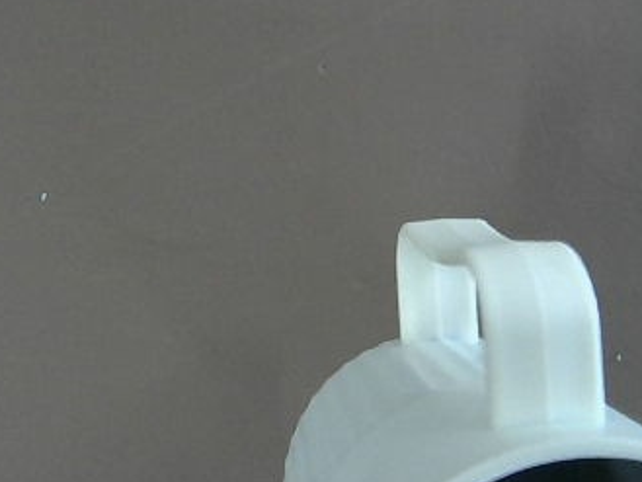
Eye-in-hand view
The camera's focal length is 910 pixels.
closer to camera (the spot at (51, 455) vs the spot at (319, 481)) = the spot at (319, 481)
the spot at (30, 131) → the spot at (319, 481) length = 5.4 in
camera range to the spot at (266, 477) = 11.1 in
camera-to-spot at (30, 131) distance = 10.2 in
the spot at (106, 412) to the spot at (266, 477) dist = 2.1 in
